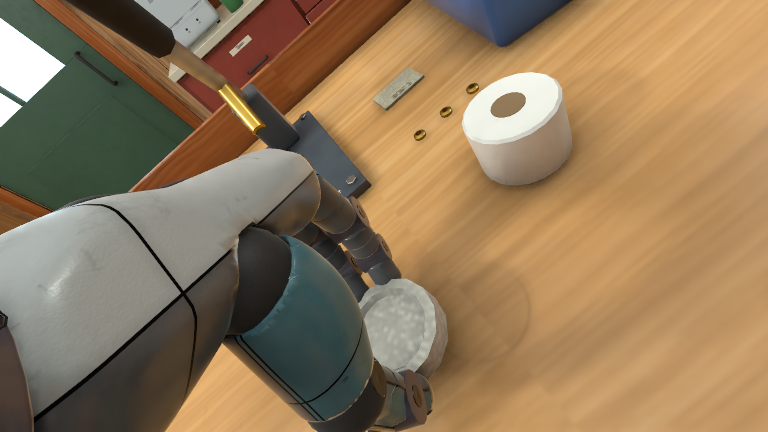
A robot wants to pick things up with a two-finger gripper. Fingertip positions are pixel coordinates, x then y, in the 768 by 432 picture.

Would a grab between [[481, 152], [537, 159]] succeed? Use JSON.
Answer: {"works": false, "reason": "too_narrow"}

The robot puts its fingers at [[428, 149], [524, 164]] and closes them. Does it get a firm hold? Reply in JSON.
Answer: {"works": false, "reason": "finger_hits_object"}

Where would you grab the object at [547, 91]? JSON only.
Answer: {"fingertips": [[462, 158], [583, 111]]}

